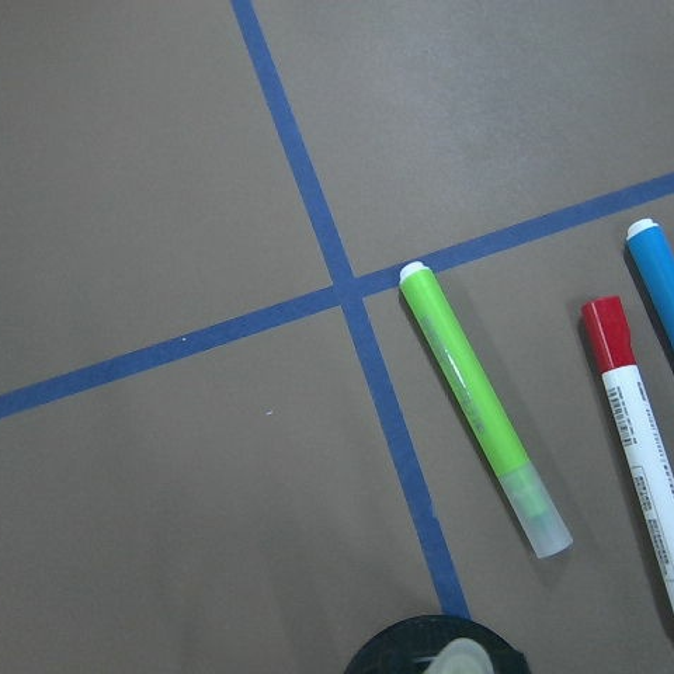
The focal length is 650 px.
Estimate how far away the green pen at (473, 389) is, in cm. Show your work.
True span ≈ 13.2 cm
Edges: (409, 263), (556, 551)
Apparent span = √((556 − 409)² + (551 − 263)²) = 323 px
Distance = focal length × true span ÷ apparent span = 650 × 13.2 ÷ 323 = 26.6 cm
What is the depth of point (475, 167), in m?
0.310
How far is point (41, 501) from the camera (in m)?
0.272
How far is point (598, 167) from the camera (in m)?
0.309
